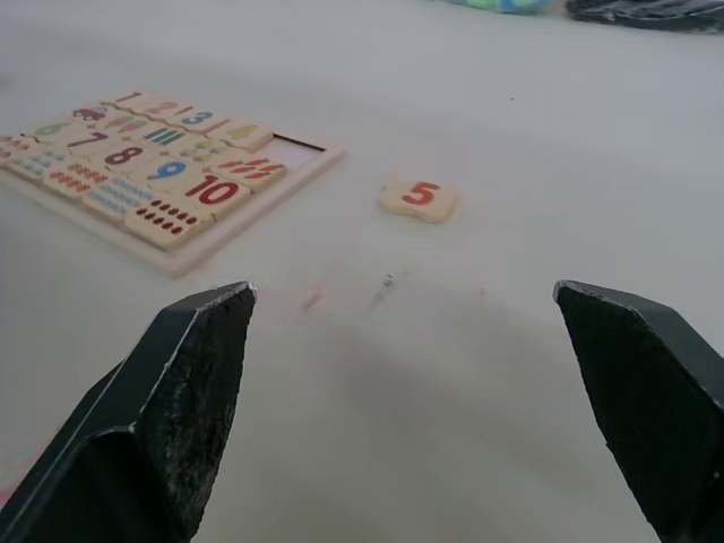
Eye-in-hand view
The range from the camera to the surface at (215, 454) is 0.08 meters.
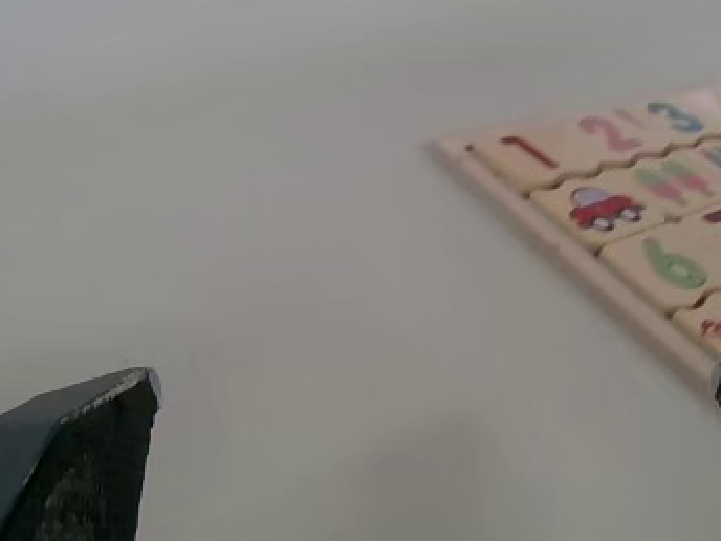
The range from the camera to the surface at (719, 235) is 0.24 meters.
